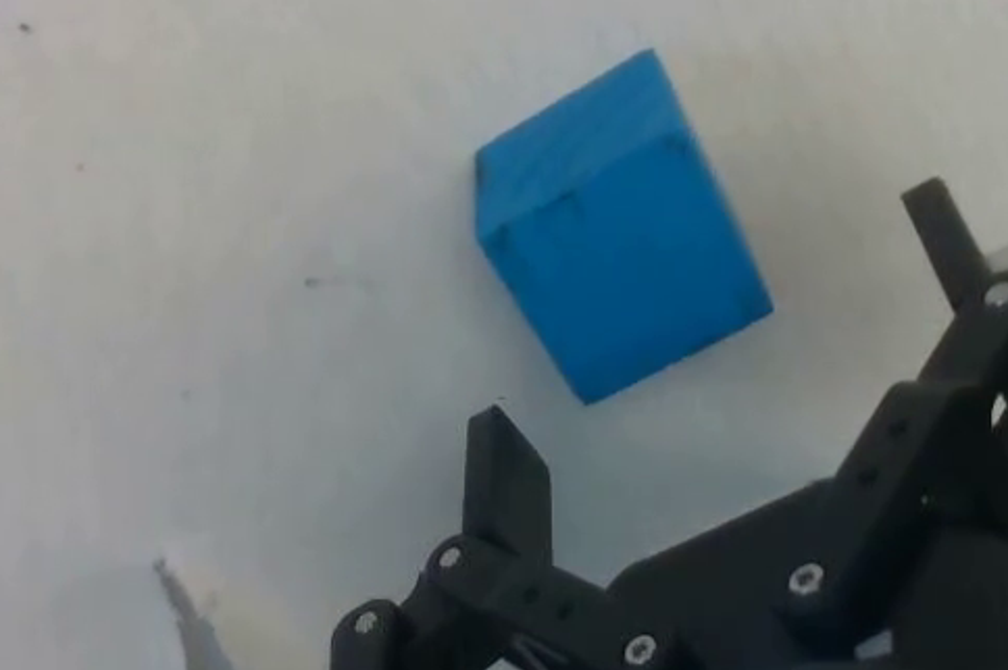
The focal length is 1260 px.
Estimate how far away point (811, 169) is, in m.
0.313
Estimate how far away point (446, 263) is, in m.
0.321
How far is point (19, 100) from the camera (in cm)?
29.2
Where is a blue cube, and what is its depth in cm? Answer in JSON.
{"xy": [617, 227], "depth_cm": 26.5}
